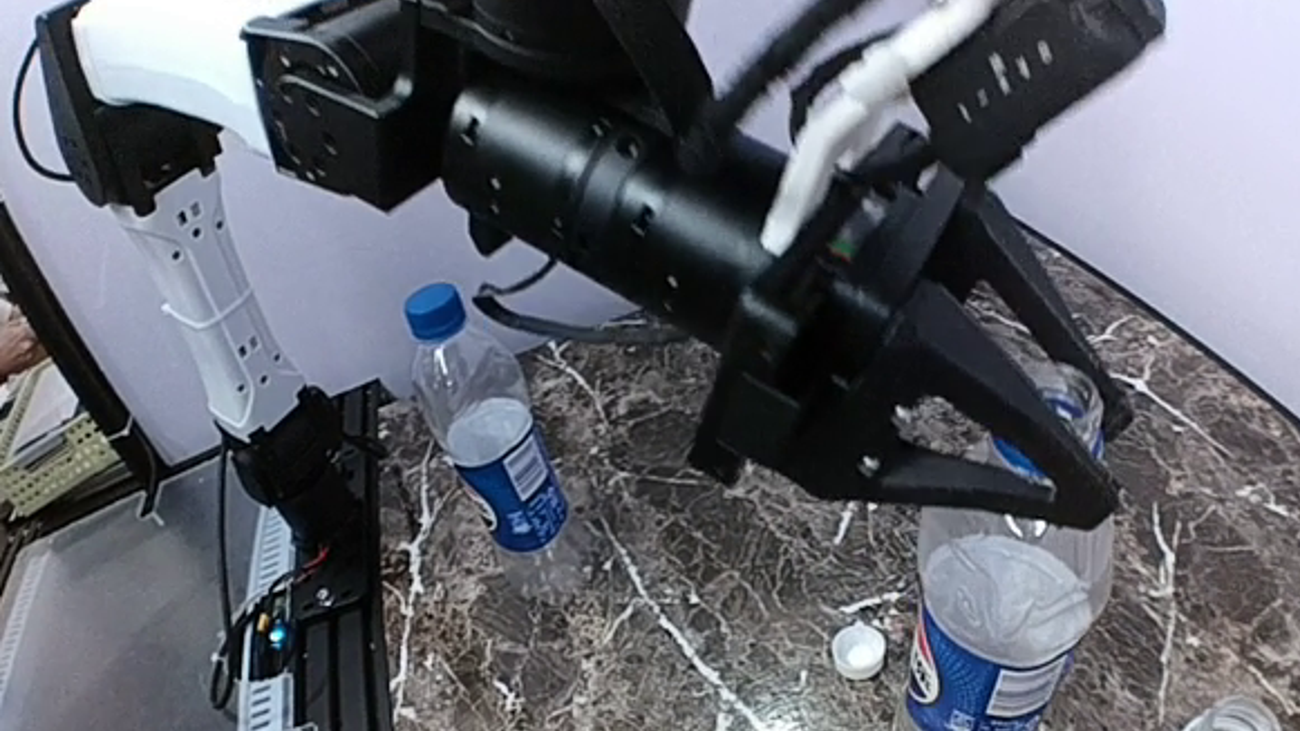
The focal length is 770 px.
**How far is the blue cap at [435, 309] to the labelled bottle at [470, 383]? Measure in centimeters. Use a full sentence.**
A straight line from the blue cap at [435, 309] to the labelled bottle at [470, 383] would be 4.6cm long.

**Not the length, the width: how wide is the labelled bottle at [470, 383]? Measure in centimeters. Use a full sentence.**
The real-world width of the labelled bottle at [470, 383] is close to 5.0cm.

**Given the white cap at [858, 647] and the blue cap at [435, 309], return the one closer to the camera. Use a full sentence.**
Comparing the white cap at [858, 647] with the blue cap at [435, 309], the nearer to the camera is the blue cap.

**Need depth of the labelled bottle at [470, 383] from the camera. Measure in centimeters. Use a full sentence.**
The distance between the lens and the labelled bottle at [470, 383] is 39.3cm.

